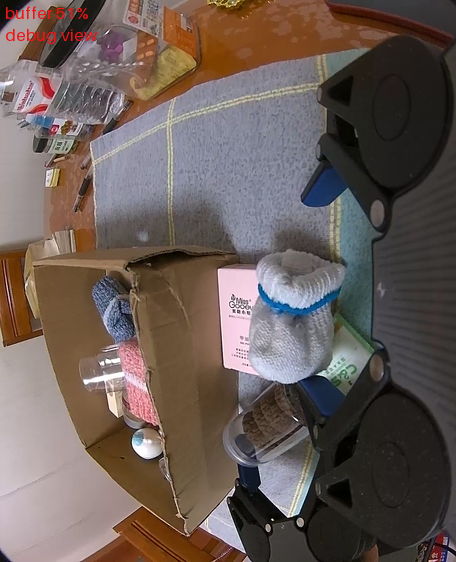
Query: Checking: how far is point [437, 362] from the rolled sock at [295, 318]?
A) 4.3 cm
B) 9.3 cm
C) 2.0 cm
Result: B
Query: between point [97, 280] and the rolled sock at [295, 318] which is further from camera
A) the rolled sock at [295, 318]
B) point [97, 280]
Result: B
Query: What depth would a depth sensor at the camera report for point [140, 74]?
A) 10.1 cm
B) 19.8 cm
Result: B
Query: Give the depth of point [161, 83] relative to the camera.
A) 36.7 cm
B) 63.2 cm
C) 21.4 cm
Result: C
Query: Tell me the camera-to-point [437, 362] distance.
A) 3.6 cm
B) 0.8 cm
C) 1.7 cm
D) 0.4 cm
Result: A
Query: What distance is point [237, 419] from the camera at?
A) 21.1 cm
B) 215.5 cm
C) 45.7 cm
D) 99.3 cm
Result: A
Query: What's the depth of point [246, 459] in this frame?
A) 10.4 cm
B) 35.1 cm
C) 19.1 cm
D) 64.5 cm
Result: C
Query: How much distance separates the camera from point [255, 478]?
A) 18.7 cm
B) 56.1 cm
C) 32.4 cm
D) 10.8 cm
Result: A
